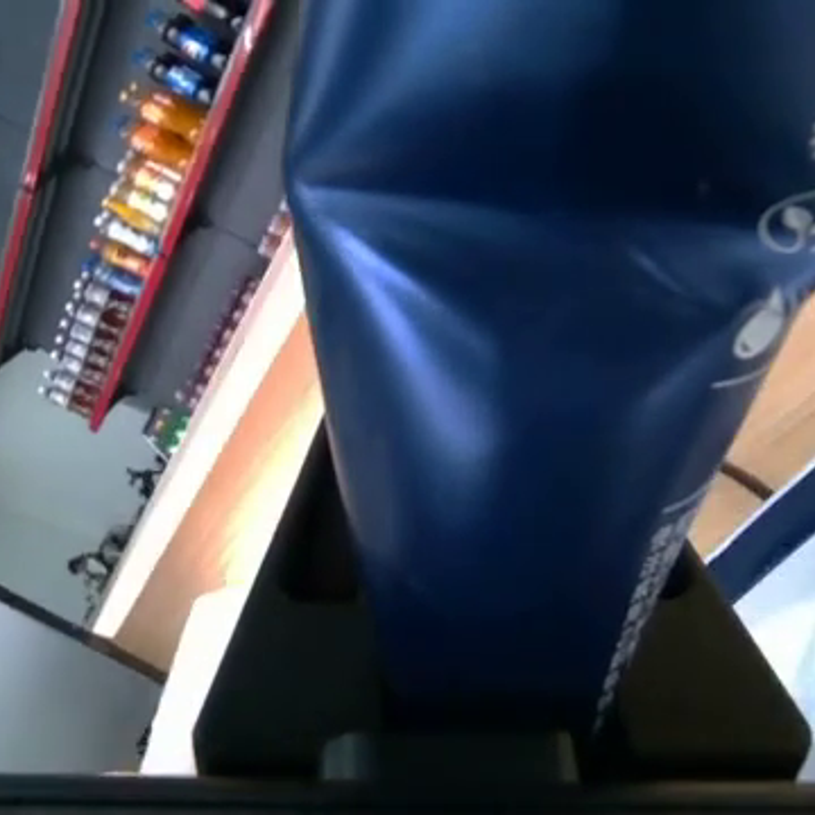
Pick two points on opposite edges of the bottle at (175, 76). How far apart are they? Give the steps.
Physical size ≈ 21.1 cm
Edges: (139, 52), (211, 99)
Apparent size = √((211 - 139)² + (99 - 52)²) = 86 px
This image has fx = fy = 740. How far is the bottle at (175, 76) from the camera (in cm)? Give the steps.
Depth = focal length · physical size / apparent size = 740 · 21.1 / 86 = 181.6 cm
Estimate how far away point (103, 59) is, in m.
1.875
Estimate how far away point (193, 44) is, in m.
1.837
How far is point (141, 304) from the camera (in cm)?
208.1
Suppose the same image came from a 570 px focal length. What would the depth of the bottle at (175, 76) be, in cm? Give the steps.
Depth = focal length · physical size / apparent size = 570 · 21.1 / 86 = 139.8 cm
